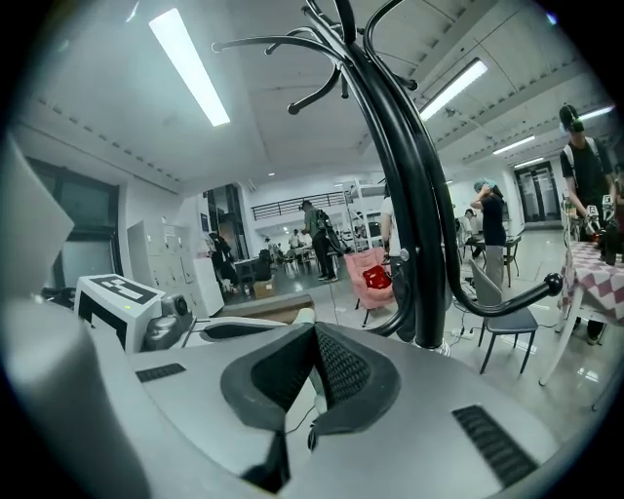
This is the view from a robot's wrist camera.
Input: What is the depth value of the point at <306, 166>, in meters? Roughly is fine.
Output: Approximately 2.7 m.
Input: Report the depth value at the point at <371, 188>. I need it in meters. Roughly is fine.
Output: The depth is 2.2 m.
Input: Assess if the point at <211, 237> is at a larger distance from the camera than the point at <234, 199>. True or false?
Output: false
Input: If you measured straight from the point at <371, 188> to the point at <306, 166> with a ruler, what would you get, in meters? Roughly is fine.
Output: About 1.4 m apart.
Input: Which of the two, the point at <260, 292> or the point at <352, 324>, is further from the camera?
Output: It would be the point at <260, 292>.
